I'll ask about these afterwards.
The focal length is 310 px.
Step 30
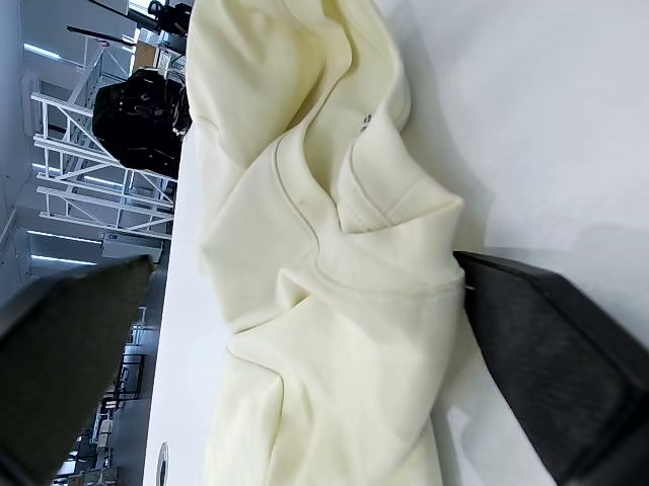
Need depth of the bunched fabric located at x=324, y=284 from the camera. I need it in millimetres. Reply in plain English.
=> The bunched fabric located at x=324, y=284 appears at a camera distance of 99 millimetres.
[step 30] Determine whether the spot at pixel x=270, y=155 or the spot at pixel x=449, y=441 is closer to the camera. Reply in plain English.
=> Checking the spot at pixel x=270, y=155 against the spot at pixel x=449, y=441, the one with less depth is the spot at pixel x=449, y=441.
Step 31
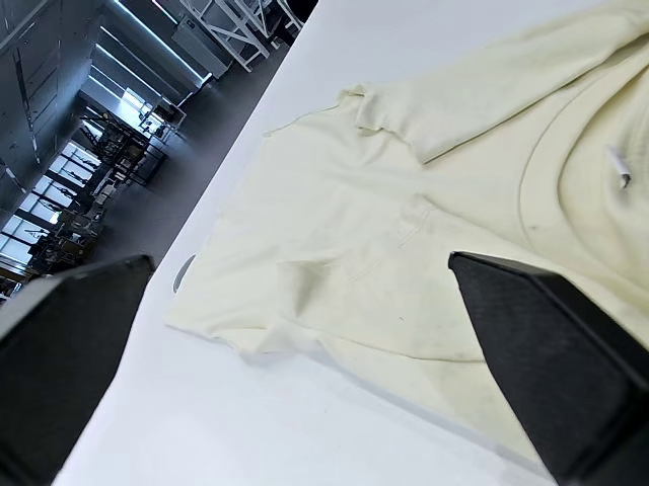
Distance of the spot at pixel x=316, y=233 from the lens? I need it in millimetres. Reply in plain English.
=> The spot at pixel x=316, y=233 has a depth from the camera of 294 millimetres.
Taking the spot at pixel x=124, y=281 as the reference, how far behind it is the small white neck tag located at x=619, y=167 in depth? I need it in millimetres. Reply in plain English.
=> From the viewpoint, the small white neck tag located at x=619, y=167 is farther than the spot at pixel x=124, y=281 by approximately 57 millimetres.
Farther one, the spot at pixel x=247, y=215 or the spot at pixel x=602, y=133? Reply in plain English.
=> Between the spot at pixel x=602, y=133 and the spot at pixel x=247, y=215, the one that lies farther from the camera is the spot at pixel x=247, y=215.
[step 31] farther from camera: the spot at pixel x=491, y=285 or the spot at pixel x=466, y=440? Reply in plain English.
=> Of the two, the spot at pixel x=491, y=285 and the spot at pixel x=466, y=440, the farther is the spot at pixel x=466, y=440.
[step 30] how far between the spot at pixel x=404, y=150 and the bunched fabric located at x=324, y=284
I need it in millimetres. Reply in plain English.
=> The vector from the spot at pixel x=404, y=150 to the bunched fabric located at x=324, y=284 has a length of 47 millimetres.
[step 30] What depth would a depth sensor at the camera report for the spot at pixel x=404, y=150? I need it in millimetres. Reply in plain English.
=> Looking through the camera, the spot at pixel x=404, y=150 is about 87 millimetres away.
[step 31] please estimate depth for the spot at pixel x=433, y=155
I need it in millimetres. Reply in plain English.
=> The camera is separated from the spot at pixel x=433, y=155 by 240 millimetres.
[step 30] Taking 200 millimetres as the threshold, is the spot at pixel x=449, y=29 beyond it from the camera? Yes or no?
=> no
